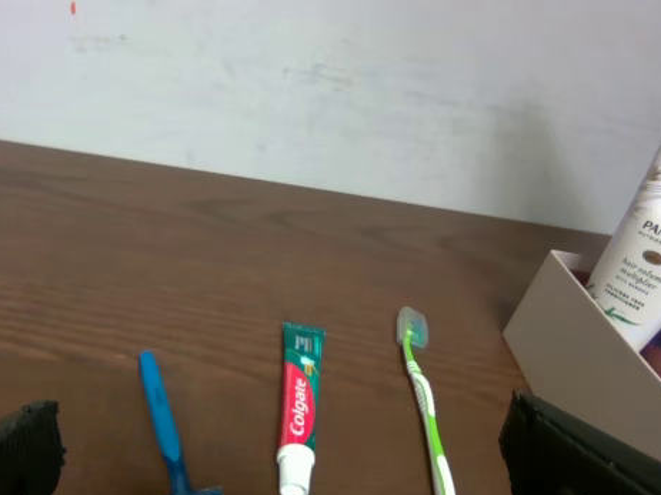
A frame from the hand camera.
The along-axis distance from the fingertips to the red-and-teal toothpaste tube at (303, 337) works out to 21.9 cm.
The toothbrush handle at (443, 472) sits 22.6 cm from the gripper's fingertips.
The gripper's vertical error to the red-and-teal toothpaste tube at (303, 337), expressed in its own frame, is 13.7 cm down.
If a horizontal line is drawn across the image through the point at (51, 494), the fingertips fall above it.
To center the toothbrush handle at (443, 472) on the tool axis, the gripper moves 10.1 cm right and 16.3 cm down.
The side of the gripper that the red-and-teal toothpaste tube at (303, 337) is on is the right.
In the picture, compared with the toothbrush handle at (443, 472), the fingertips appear higher.
